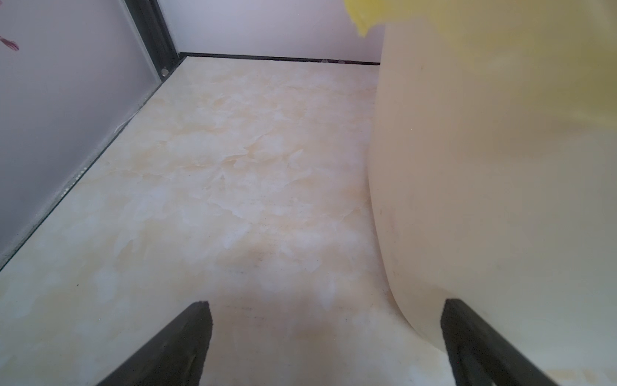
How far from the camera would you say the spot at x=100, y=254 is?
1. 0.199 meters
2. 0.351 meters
1. 0.199 meters
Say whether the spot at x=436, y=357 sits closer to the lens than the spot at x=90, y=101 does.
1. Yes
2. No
1. Yes
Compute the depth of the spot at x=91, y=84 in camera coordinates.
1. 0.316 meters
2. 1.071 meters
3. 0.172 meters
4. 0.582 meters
1. 0.316 meters
